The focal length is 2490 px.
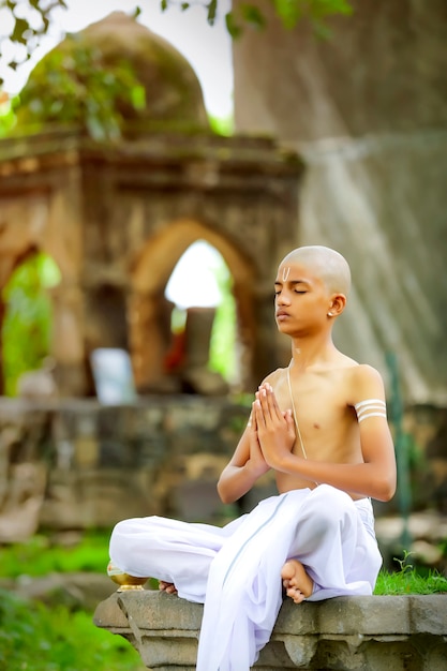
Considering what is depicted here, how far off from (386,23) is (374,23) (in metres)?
0.16

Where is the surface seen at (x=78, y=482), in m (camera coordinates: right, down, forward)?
(-1.32, 1.35, 22.75)

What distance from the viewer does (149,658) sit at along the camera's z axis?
761 cm

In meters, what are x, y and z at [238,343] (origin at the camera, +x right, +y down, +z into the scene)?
(0.16, 0.09, 27.16)

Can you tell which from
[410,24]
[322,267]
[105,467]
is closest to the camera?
[322,267]

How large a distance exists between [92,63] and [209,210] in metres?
9.34

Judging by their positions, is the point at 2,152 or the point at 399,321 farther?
the point at 399,321

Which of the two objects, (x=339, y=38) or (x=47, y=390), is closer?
(x=47, y=390)

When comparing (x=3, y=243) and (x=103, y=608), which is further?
(x=3, y=243)

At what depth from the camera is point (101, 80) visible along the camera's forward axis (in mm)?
15265

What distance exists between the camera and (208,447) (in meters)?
23.0

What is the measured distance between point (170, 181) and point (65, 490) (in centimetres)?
377

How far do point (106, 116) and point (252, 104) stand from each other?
1678 cm

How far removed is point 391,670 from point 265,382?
110 cm

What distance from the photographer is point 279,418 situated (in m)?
7.35

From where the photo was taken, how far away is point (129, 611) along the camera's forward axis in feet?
24.7

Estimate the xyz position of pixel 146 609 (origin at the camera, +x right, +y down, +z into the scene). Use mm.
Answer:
(-230, 816, 7409)

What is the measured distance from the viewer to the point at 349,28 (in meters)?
31.5

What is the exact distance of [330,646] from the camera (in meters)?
7.01

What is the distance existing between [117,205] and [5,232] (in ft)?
5.06

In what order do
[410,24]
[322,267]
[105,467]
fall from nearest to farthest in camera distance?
[322,267], [105,467], [410,24]

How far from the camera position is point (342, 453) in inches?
288

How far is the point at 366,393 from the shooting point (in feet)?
23.8
